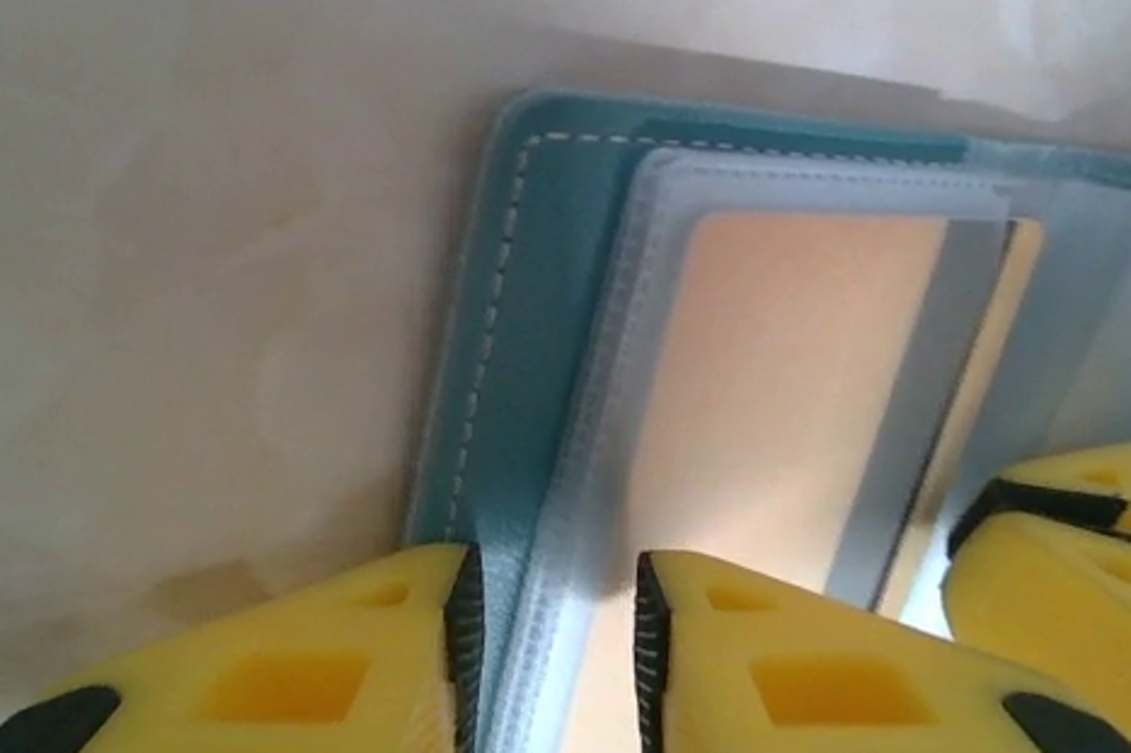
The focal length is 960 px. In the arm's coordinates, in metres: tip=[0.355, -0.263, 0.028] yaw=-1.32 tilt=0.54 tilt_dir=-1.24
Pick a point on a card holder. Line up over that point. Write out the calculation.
Card holder: pixel (500, 265)
Where the gripper would land: (554, 585)
Error right in the picture: about -0.004 m
Error up in the picture: about 0.034 m
Picture right, in the arm's axes = (cos(yaw), sin(yaw)) = (cos(-1.32), sin(-1.32)) = (0.248, -0.969)
Picture up, in the arm's axes = (-sin(yaw), cos(yaw)) = (0.969, 0.248)
Move = error right * picture right + error up * picture up = -0.004 * (0.248, -0.969) + 0.034 * (0.969, 0.248) = (0.032, 0.012) m
New position = tip + move = (0.355, -0.263) + (0.032, 0.012) = (0.387, -0.251) m
Distance to move = sqrt(0.032^2 + 0.012^2) = 0.034 m
Lined up before the move (within 0.02 m)? 0.034 >= 0.02, so no
